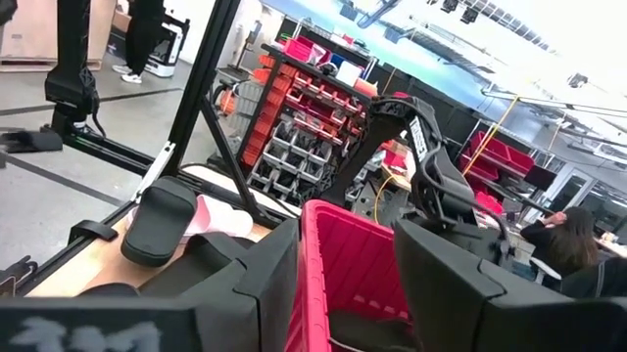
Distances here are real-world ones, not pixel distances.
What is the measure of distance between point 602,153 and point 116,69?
676.1 centimetres

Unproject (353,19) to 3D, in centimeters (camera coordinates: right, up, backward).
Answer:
(56.1, 233.4, -463.1)

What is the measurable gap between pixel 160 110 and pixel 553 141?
546.5 cm

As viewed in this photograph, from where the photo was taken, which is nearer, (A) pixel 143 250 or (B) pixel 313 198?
(A) pixel 143 250

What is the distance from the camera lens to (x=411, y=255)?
89 millimetres

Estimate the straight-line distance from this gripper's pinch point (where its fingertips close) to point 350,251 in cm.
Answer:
45.1

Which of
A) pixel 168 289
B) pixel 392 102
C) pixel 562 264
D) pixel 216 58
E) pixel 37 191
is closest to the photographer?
pixel 168 289

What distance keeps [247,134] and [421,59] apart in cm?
329.2

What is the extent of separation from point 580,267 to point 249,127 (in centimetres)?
270.2

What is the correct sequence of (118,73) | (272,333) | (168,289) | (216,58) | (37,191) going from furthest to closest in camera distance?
(118,73)
(37,191)
(216,58)
(168,289)
(272,333)

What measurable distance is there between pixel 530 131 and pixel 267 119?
432.0 centimetres

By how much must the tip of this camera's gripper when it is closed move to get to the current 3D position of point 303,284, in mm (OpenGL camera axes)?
(-23, -95, -227)

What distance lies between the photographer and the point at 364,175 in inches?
95.42

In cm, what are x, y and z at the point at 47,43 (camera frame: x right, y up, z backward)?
(-252.8, 127.1, -296.6)

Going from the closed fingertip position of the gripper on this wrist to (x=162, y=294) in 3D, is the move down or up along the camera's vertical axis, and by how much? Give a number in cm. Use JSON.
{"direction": "down", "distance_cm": 14.1}

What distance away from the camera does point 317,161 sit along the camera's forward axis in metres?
2.43

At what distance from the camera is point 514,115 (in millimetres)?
4831

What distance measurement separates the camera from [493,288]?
6.0cm

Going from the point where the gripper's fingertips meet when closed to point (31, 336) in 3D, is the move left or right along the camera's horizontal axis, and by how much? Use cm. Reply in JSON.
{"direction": "left", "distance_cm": 4.3}

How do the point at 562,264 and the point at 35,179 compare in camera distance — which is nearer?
the point at 35,179

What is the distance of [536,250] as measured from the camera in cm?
248.2

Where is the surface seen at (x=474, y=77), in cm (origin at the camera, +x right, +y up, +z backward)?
(241.3, 151.4, -475.8)

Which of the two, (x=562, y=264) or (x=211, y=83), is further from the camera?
(x=562, y=264)

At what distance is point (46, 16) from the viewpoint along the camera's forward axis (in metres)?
2.87

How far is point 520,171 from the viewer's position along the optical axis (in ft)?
14.46

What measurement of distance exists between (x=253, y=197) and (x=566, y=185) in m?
5.42

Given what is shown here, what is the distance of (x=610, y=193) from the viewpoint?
4362mm
